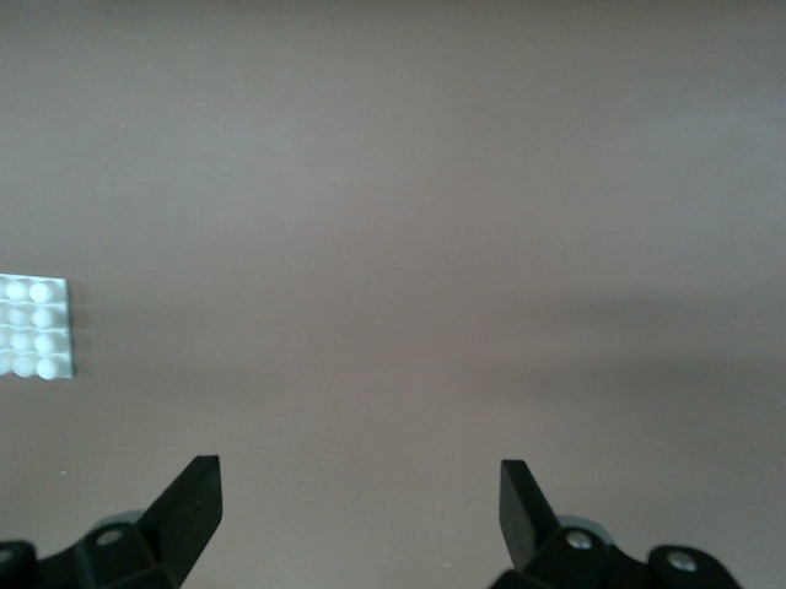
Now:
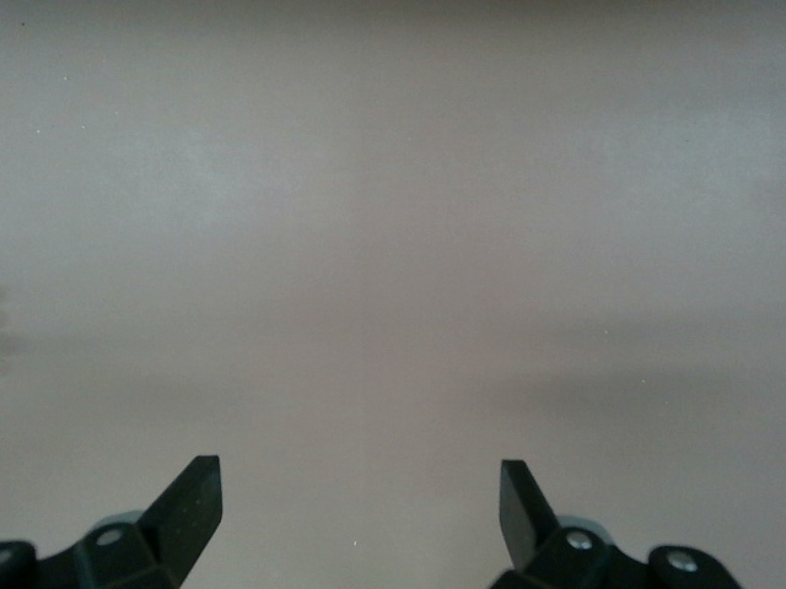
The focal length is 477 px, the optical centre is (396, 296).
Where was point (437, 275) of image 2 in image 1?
[551, 278]
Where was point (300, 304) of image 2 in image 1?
[396, 309]
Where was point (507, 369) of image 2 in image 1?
[626, 384]
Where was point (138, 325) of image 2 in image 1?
[222, 328]
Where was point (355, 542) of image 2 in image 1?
[448, 562]
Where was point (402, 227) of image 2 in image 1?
[513, 224]
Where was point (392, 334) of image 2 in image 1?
[497, 342]
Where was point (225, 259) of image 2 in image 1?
[316, 259]
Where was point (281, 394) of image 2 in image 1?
[373, 404]
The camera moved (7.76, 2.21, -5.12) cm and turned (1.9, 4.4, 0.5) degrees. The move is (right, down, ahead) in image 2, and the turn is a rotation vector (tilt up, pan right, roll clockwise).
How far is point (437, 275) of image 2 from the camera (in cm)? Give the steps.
Match in image 1: (551, 278)
Lens distortion: small
Without the rotation = (551, 278) rotated by (-1.9, -4.4, -0.5) degrees = (511, 293)
Disparity in x = 511 − 437 = 74 px
Pixels from centre = 511 − 396 = 115 px
Depth = (focal length × move right − pixels from centre × move ahead) / disparity = (477 × 7.76 − 115 × (-5.12)) / 74 = (3701.52 − (-588.8)) / 74 = 4290.32 / 74 = 58.0 cm
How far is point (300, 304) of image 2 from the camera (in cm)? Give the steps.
Match in image 1: (396, 309)
Lens distortion: small
Without the rotation = (396, 309) rotated by (-1.9, -4.4, -0.5) degrees = (359, 325)
Disparity in x = 359 − 300 = 59 px
Pixels from centre = 359 − 396 = -37 px
Depth = (focal length × move right − pixels from centre × move ahead) / disparity = (477 × 7.76 − (-37) × (-5.12)) / 59 = (3701.52 − 189.44) / 59 = 3512.08 / 59 = 59.5 cm
